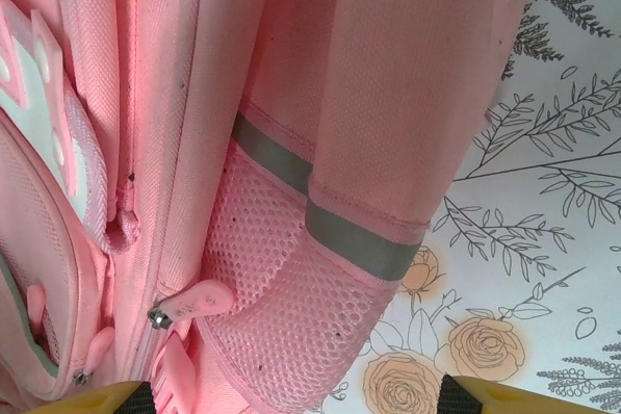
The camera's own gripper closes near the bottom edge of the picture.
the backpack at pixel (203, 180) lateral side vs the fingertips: Left.
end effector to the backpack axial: 2.0 inches.
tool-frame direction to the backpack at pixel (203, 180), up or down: Up.
